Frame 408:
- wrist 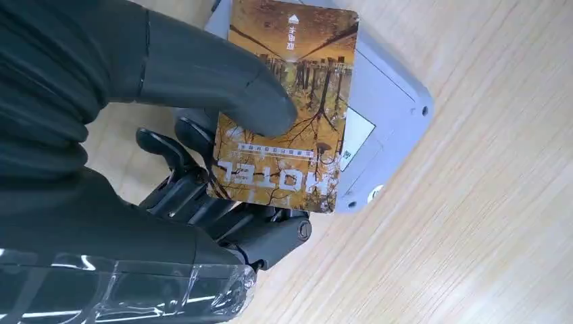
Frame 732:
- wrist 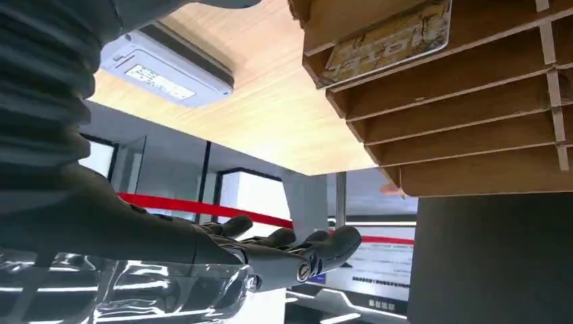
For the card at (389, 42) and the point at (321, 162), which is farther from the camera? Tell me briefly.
The point at (321, 162) is the more distant one.
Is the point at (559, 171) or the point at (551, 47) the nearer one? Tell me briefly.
The point at (551, 47), I think.
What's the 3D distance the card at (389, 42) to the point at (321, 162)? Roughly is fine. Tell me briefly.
540 millimetres
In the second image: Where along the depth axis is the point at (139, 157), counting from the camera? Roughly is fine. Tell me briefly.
The depth is 3239 millimetres.
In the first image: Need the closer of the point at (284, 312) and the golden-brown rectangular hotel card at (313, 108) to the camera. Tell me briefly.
The golden-brown rectangular hotel card at (313, 108) is closer to the camera.
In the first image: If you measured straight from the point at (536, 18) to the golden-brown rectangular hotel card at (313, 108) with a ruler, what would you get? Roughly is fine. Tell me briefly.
Somewhere around 153 millimetres.
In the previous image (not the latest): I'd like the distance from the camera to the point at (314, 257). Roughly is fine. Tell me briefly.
That's 199 millimetres.
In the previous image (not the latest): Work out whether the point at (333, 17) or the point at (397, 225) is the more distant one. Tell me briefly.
The point at (397, 225) is more distant.
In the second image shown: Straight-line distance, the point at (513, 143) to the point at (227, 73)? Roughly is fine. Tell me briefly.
The distance is about 261 millimetres.
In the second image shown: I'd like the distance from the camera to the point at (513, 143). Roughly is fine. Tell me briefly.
Roughly 165 millimetres from the viewpoint.
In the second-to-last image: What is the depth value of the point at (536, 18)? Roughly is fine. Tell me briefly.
167 millimetres from the camera.
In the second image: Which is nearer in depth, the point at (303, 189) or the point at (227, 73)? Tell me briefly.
Pretty sure it's the point at (227, 73).
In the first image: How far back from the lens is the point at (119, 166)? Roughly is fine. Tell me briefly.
Roughly 179 millimetres.
